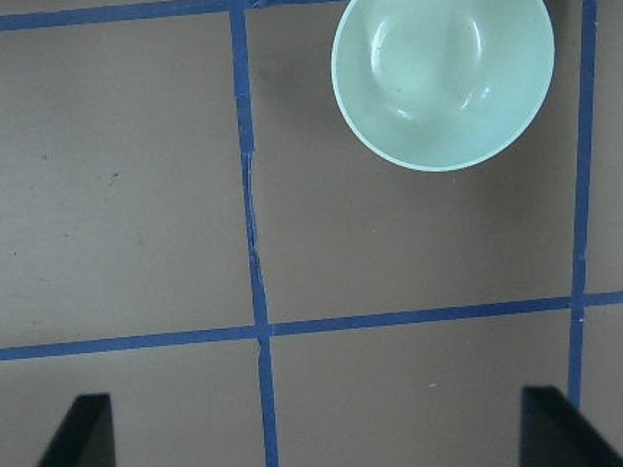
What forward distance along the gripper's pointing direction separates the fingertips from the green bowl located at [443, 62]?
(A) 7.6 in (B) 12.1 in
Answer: B
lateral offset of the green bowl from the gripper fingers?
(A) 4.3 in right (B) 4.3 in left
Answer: A
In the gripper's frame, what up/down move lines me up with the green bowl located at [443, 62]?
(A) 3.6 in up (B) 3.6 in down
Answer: A
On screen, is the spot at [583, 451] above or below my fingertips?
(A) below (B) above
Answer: A
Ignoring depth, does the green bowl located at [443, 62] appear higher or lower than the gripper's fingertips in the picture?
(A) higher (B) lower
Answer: A
